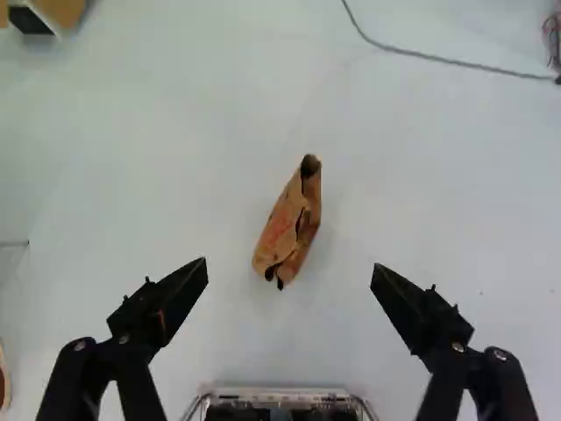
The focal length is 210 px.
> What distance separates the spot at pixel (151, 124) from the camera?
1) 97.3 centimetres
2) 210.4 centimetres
1
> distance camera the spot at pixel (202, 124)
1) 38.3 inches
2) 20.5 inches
1
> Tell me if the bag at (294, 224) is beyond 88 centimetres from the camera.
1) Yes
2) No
2
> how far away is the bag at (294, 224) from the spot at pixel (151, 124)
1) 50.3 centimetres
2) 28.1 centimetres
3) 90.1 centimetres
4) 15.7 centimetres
3
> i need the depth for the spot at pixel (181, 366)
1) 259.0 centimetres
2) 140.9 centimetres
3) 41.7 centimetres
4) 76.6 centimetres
4
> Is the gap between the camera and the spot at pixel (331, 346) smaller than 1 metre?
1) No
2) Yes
2
